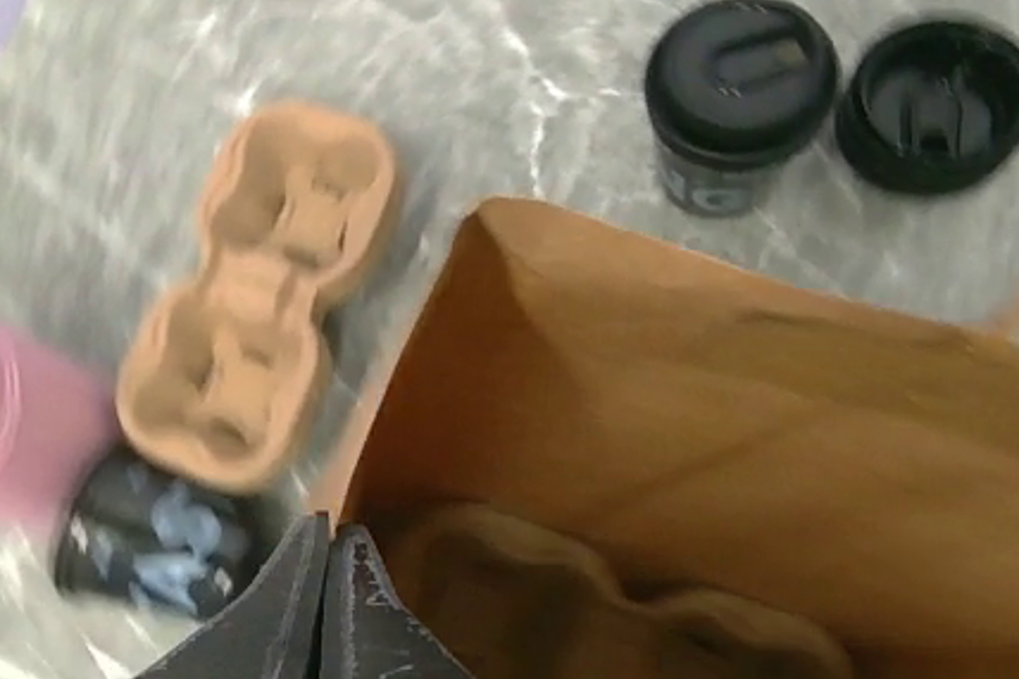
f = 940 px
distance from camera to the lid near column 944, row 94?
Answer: Approximately 48.0 cm.
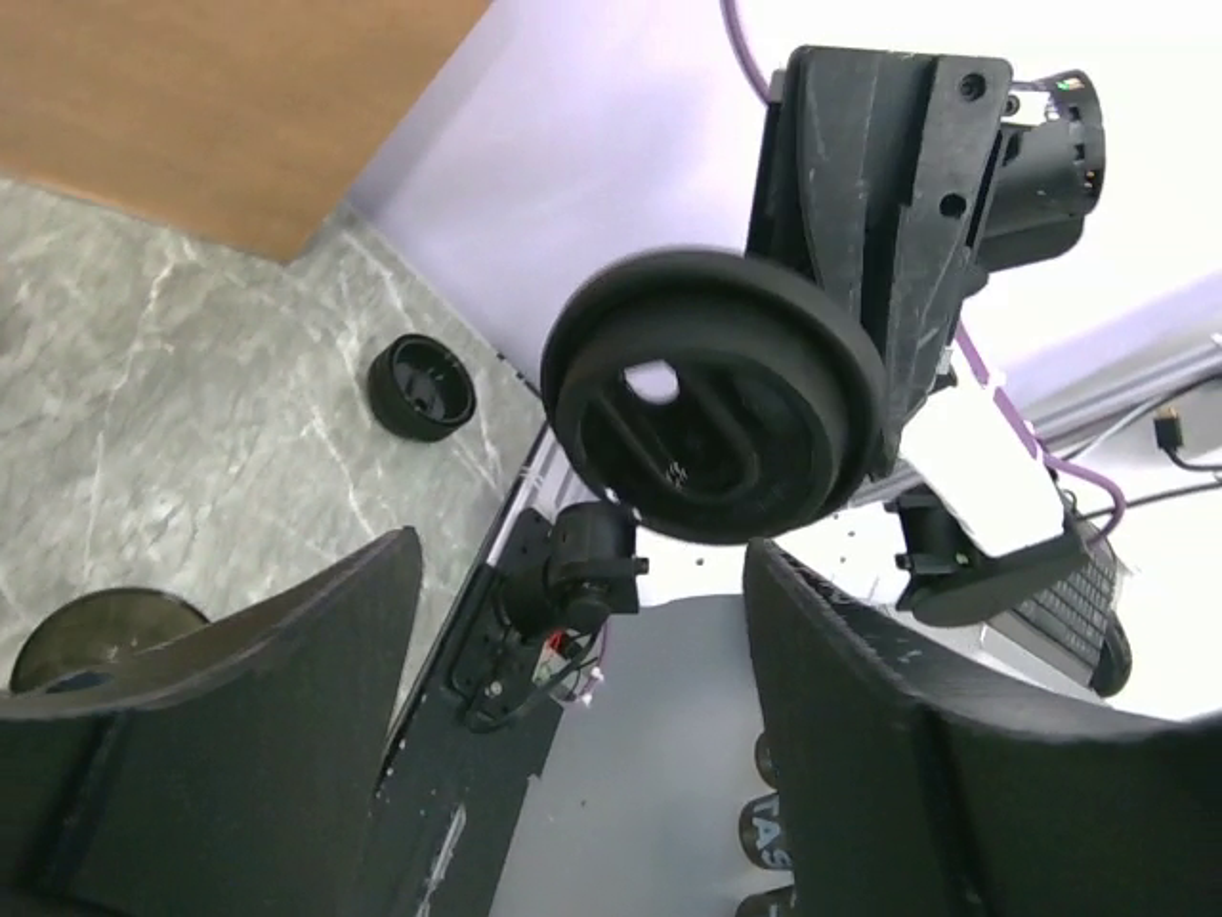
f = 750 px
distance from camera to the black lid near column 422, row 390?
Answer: Approximately 63.1 cm.
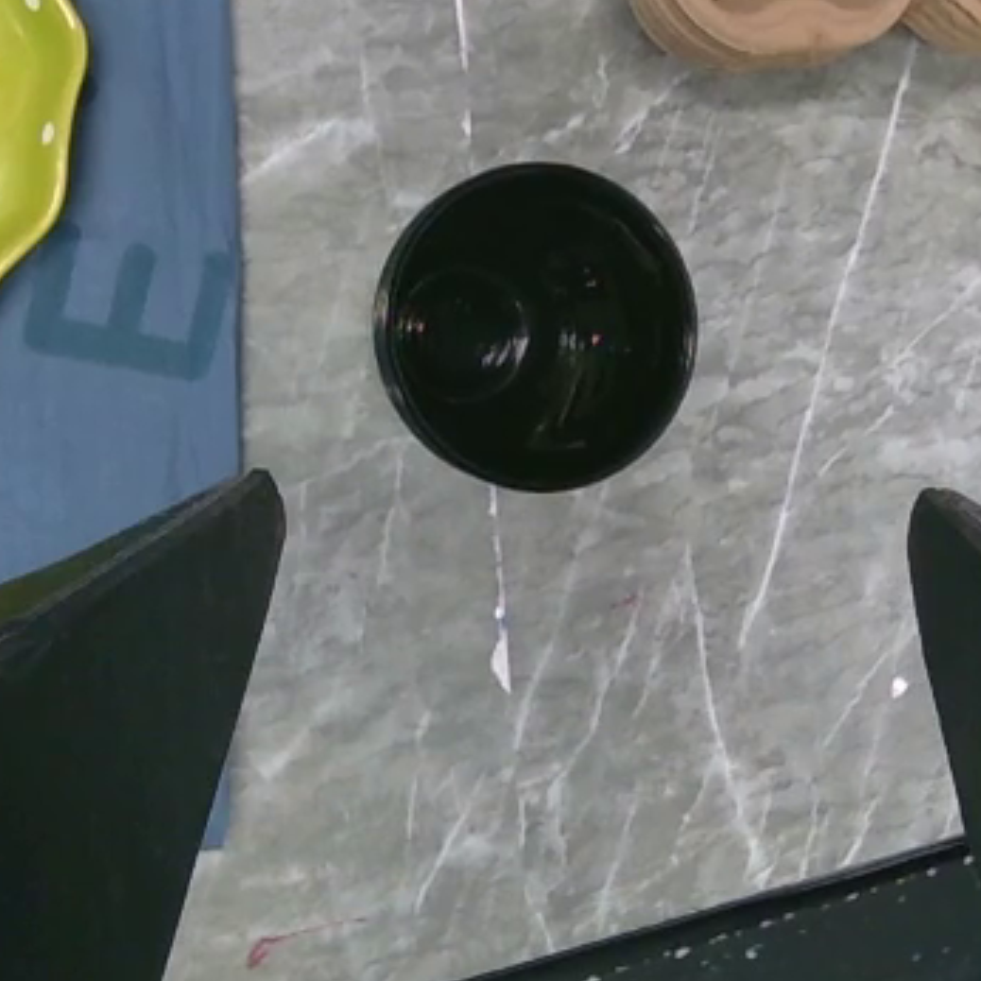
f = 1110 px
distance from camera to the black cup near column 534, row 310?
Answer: Approximately 35.5 cm.
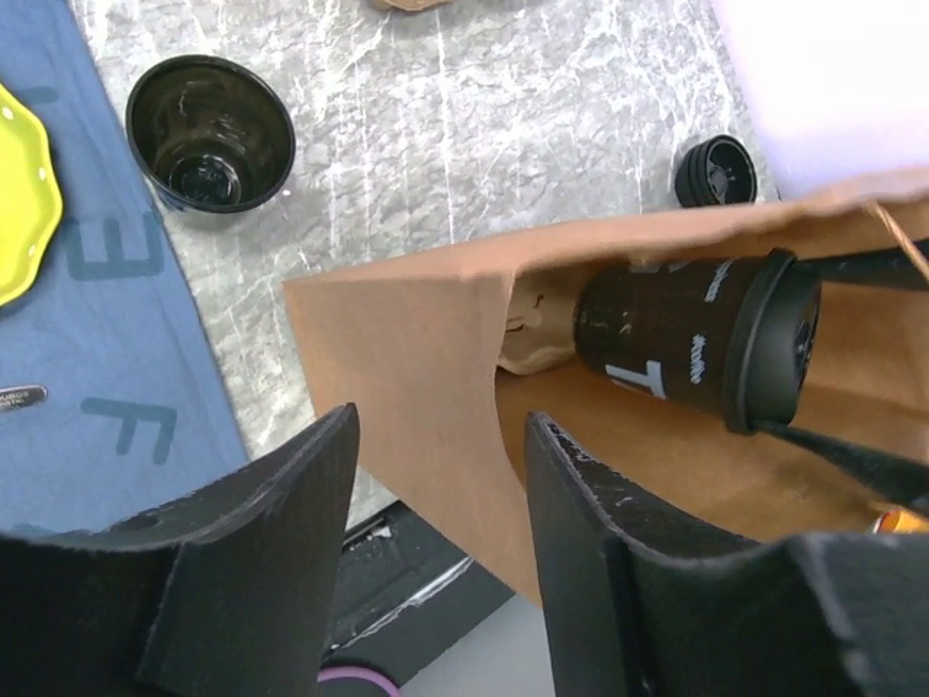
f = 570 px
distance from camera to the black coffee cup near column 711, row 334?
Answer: Approximately 24.7 cm.
